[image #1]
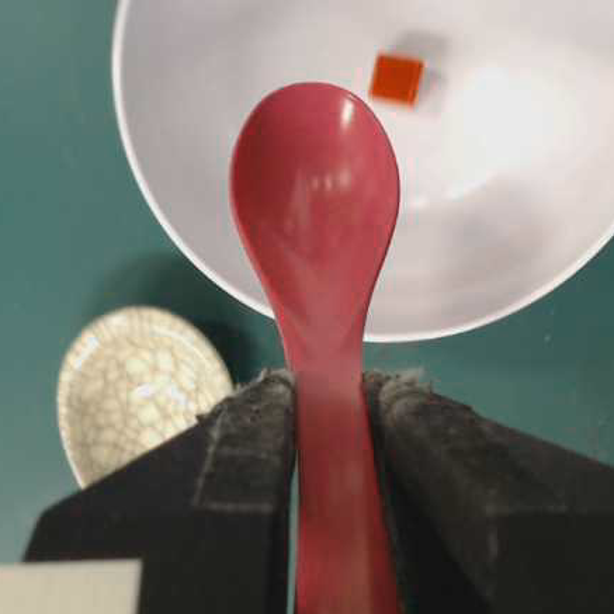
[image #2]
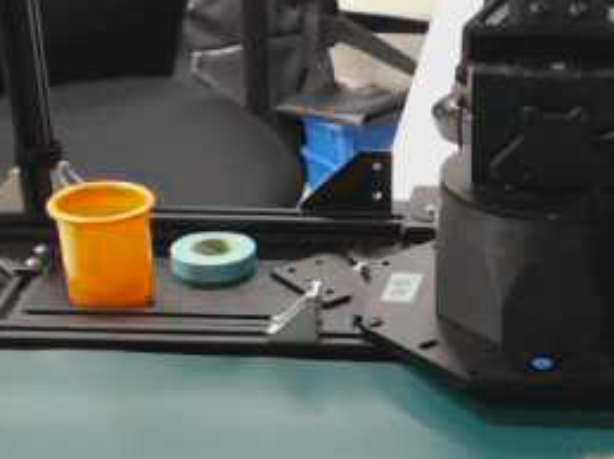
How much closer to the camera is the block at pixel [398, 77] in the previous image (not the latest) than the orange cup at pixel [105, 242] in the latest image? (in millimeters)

514 mm.

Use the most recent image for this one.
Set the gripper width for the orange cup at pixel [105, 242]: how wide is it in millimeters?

48 mm.

